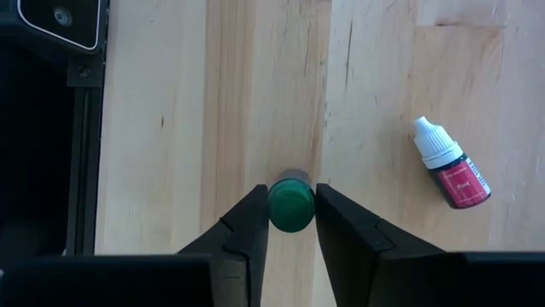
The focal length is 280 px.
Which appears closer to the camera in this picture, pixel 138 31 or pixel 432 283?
pixel 432 283

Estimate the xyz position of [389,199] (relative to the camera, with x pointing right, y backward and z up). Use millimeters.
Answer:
(64, -147, -25)

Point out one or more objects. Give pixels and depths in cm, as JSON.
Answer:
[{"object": "black frame rail", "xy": [83, 170], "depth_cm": 17.5}, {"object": "white cap", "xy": [438, 144], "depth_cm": 13.0}]

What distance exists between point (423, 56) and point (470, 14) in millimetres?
31

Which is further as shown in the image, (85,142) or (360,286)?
(85,142)

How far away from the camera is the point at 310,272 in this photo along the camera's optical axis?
153mm

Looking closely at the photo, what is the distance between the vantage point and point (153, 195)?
16.6 cm

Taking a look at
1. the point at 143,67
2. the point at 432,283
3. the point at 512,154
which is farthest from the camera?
the point at 143,67

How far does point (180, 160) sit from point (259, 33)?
0.086 meters

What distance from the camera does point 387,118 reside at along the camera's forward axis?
0.147m

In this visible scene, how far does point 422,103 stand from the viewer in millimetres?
145

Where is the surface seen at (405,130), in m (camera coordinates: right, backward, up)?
(0.072, -0.146, 0.011)

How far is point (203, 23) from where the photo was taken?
16.1cm

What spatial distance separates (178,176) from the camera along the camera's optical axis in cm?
16.3

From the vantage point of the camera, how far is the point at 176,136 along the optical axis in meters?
0.163

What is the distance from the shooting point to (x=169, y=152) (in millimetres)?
164

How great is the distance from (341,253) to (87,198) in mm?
166

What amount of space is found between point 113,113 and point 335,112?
0.133 m
